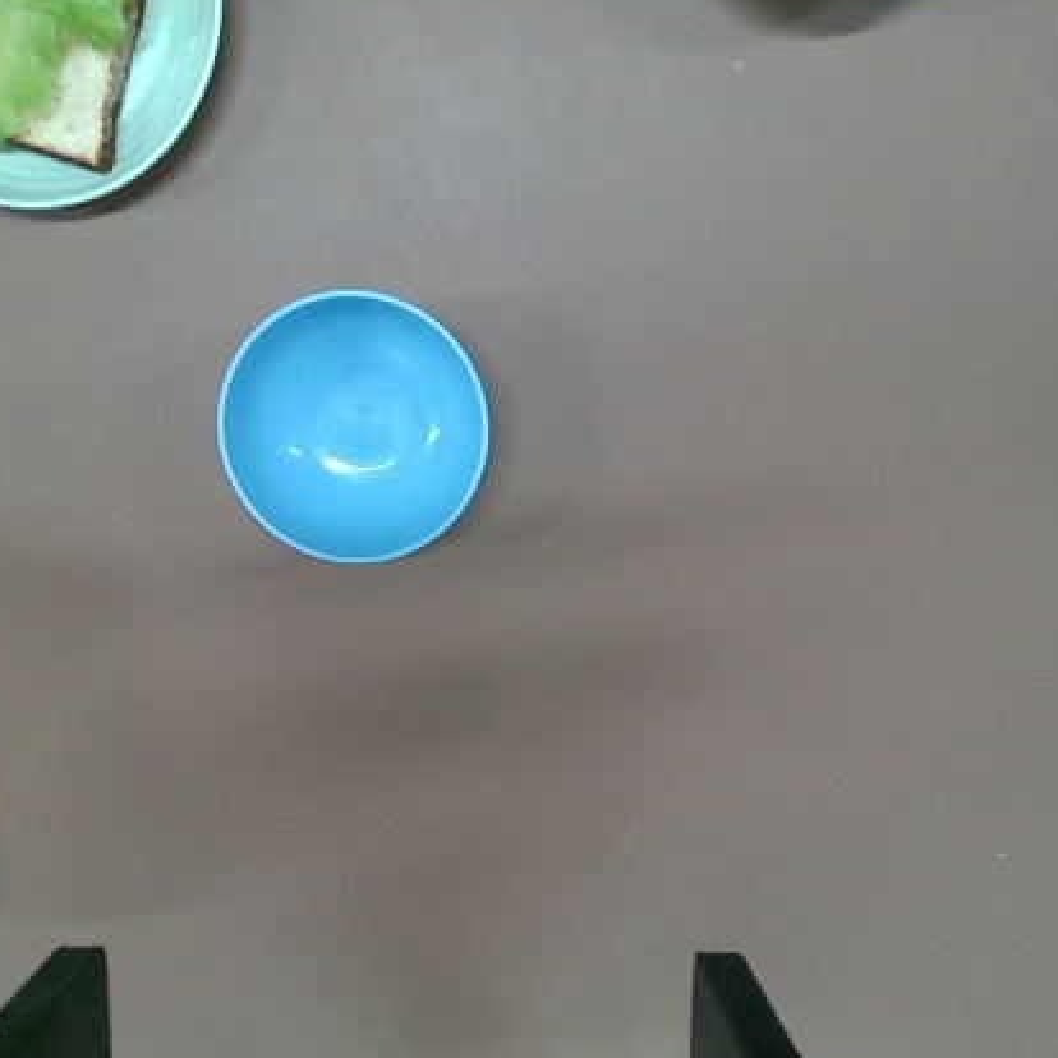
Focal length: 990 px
> Width of the blue bowl seen at (353, 410) please. Use millimeters. No need to be exact. Digits only.
134
> How far is the blue bowl seen at (353, 410) from where the picture was taken in millimeters? No need to be exact. Digits only.
524
